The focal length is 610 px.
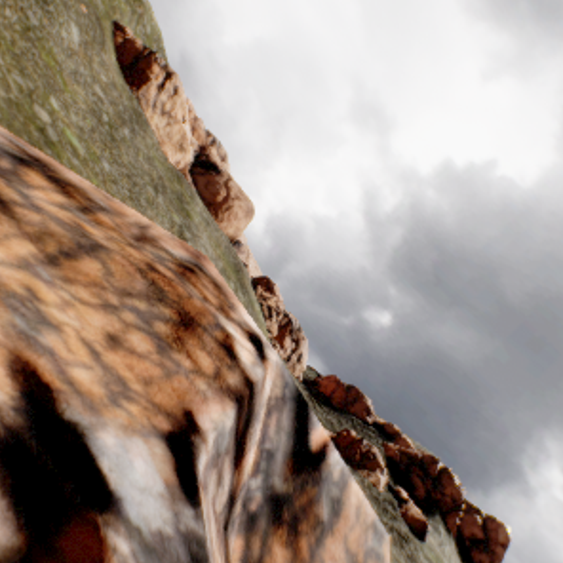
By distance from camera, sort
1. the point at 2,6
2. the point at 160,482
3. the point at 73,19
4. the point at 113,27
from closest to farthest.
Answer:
the point at 160,482 < the point at 2,6 < the point at 73,19 < the point at 113,27

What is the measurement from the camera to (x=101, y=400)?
11.8ft

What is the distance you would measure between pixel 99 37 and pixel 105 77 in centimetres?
589

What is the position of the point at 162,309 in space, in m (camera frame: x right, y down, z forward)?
(-0.96, 0.22, 4.90)

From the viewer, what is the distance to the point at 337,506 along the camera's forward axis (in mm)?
6743

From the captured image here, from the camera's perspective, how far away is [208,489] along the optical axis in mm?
4324

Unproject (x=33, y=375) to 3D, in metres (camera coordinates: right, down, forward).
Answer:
(-1.33, 0.50, 3.29)

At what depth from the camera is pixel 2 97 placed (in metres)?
28.5

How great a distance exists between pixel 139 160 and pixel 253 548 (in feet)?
145

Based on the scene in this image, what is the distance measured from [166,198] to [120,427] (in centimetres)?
4425

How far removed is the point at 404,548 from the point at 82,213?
51.5m

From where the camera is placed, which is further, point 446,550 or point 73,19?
point 446,550

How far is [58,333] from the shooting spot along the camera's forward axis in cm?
375

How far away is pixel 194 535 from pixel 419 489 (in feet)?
211

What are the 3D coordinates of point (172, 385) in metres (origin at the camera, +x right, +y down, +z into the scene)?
(-0.77, 0.72, 4.28)

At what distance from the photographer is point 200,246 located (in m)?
47.8

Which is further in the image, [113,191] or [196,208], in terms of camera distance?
[196,208]

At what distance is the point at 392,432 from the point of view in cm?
7054

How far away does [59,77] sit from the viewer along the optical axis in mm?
38553

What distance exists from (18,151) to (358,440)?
5832 centimetres

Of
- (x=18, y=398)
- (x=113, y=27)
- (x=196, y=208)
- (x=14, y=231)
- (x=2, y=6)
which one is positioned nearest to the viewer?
(x=18, y=398)

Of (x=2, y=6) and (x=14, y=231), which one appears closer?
(x=14, y=231)

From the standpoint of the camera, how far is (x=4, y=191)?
4.62 m
